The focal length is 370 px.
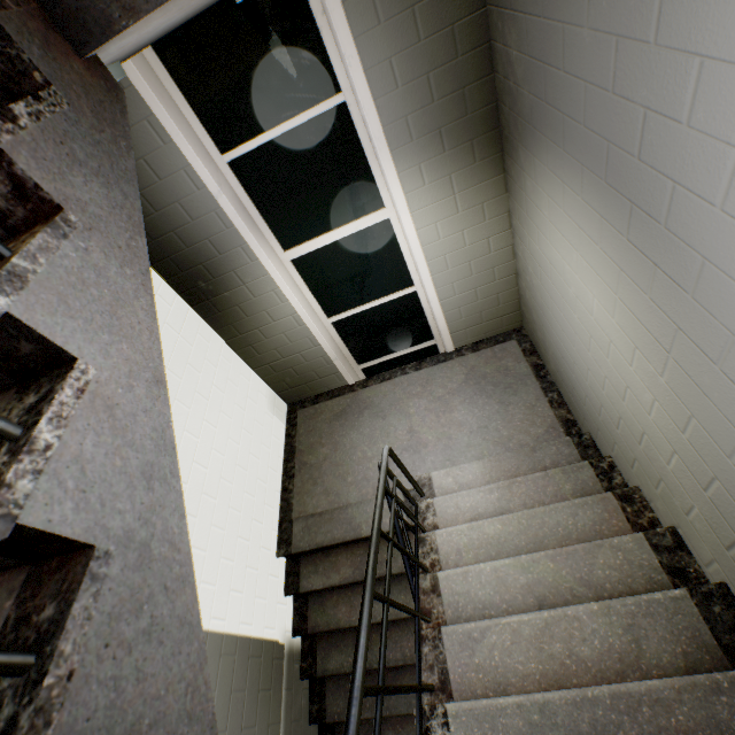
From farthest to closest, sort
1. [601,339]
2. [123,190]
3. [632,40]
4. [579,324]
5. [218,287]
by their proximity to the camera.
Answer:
[218,287] > [579,324] > [601,339] > [632,40] > [123,190]

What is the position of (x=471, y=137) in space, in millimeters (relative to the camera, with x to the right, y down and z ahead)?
(752, -1666, 2658)

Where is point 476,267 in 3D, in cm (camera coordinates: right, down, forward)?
(103, -95, 347)

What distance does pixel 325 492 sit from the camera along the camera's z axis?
12.3 feet

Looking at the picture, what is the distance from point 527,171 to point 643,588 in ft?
8.18

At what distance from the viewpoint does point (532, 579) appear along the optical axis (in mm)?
2098

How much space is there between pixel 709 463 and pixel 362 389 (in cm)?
327

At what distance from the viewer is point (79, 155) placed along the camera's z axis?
880mm

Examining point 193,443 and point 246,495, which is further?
point 246,495

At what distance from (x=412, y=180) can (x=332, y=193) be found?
67 centimetres

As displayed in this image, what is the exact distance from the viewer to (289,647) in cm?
332

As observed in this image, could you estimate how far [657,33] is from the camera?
1.05 meters

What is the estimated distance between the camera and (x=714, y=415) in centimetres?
136

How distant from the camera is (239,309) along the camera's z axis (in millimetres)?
3598

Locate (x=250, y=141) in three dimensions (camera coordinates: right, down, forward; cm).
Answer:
(-86, -166, 270)

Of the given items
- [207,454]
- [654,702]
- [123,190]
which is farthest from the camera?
[207,454]

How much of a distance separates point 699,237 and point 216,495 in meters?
3.33

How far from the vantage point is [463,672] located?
1.83 m

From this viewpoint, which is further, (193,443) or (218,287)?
(218,287)

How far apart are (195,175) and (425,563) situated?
10.5ft

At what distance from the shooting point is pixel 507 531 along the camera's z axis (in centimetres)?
245

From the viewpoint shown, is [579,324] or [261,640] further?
[261,640]

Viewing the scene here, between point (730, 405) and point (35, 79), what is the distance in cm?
221
